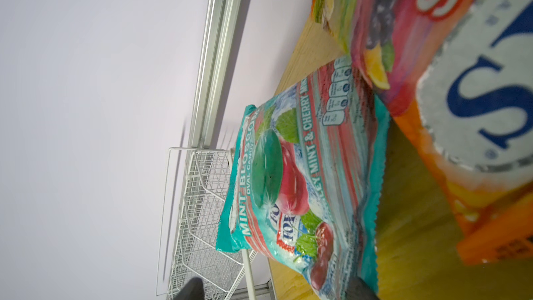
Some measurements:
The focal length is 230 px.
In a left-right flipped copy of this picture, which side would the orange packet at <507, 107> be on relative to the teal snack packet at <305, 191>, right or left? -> left
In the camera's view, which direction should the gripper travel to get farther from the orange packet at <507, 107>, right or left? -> left
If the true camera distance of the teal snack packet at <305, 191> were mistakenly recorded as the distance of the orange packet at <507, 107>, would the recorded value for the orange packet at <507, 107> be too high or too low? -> too high
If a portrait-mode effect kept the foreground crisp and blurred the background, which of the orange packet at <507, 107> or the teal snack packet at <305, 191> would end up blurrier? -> the teal snack packet
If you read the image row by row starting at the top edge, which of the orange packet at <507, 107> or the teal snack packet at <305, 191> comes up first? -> the orange packet
